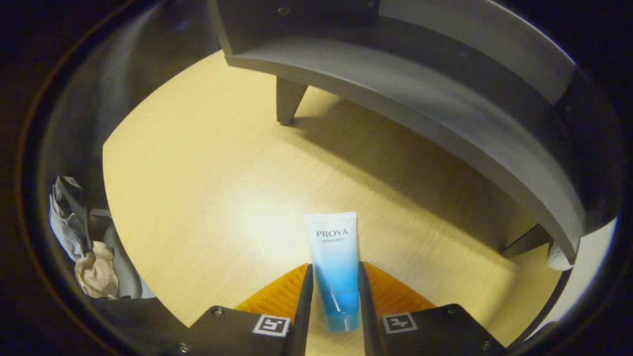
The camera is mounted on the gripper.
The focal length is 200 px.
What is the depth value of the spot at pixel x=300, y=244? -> It's roughly 19.1 centimetres from the lens.
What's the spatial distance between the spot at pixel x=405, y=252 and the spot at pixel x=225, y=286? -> Roughly 21.4 centimetres.
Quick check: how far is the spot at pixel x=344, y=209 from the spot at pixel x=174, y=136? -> About 35.7 centimetres, straight-line.
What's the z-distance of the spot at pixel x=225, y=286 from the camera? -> The camera is 18.7 centimetres from the spot at pixel x=225, y=286.
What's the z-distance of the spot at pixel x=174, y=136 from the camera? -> Estimated at 30.8 centimetres.
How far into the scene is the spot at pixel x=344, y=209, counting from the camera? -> Estimated at 19.7 centimetres.
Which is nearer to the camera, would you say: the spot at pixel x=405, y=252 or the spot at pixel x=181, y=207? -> The spot at pixel x=405, y=252 is closer to the camera.
